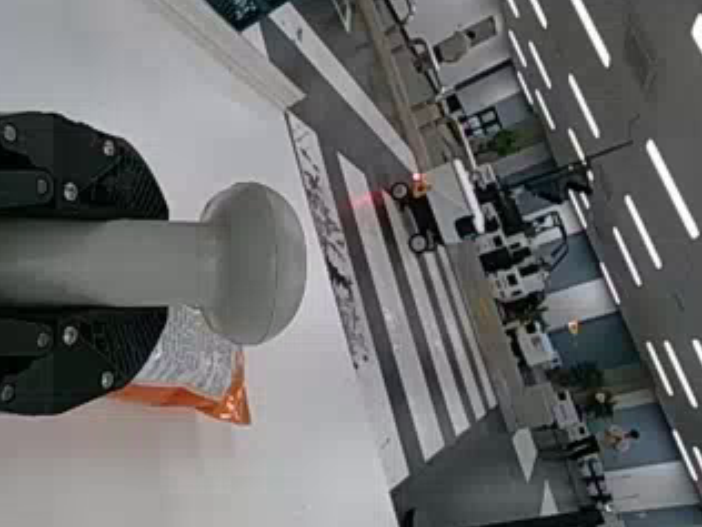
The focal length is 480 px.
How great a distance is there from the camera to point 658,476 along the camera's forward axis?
12608 millimetres

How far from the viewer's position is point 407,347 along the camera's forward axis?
11.594 ft

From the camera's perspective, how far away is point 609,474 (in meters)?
13.02

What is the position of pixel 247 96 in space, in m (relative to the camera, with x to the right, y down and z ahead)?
(-0.149, -0.239, 0.681)

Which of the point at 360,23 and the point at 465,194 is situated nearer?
the point at 465,194

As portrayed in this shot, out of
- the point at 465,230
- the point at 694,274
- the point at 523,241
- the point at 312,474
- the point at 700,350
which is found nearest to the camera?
the point at 312,474

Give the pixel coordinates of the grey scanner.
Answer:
(252,263)

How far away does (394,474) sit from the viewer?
8.445 ft

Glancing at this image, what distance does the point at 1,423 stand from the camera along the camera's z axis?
243 mm

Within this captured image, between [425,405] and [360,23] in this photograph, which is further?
[360,23]

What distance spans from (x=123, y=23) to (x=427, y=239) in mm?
4395

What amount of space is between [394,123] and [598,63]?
2932 mm

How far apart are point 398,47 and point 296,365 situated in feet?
28.55

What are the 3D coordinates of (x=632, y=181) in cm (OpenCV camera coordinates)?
(413.2, -121.7, 736.9)

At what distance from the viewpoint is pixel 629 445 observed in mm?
13047

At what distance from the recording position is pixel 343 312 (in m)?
2.70

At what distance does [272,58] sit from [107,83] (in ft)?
9.43

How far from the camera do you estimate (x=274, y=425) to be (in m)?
0.47
